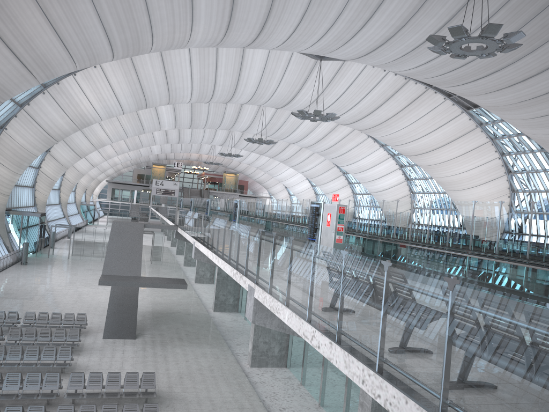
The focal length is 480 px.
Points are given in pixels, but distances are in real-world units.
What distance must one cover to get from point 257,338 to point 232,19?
53.0ft

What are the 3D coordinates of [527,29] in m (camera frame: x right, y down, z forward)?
(13.87, -9.64, 26.03)

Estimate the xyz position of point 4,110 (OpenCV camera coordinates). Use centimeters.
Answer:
(-1927, -678, 3388)

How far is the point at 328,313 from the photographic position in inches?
225

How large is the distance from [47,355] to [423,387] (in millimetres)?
16748

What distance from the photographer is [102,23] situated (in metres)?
22.2

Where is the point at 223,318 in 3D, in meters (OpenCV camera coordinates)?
(-2.95, 6.53, 27.65)

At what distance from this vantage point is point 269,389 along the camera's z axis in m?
17.4

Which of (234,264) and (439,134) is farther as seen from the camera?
(439,134)

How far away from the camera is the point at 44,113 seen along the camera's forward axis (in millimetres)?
37289

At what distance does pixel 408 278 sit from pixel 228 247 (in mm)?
8276

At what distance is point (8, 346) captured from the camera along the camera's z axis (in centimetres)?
1896

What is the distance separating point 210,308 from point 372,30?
63.1 feet

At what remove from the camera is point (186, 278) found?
132 ft

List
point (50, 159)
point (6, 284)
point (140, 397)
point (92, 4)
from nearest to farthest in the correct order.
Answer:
point (140, 397), point (92, 4), point (6, 284), point (50, 159)

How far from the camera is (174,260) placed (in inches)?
2013

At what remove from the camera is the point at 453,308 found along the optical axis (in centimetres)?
353

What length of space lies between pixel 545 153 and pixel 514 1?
22.2 meters

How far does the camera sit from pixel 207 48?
37171mm

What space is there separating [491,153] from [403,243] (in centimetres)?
3903

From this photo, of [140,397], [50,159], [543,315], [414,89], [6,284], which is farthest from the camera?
[50,159]

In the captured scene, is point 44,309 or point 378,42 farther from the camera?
point 378,42

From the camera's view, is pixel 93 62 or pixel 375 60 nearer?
pixel 93 62
